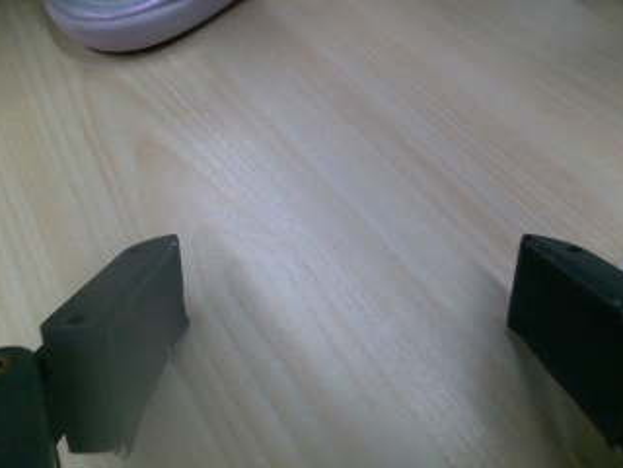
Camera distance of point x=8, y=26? 16.0 centimetres
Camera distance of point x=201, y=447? 9.1 centimetres
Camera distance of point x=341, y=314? 10.4 centimetres
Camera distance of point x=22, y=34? 15.8 centimetres
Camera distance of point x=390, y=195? 12.1 centimetres
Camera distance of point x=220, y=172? 12.6 centimetres
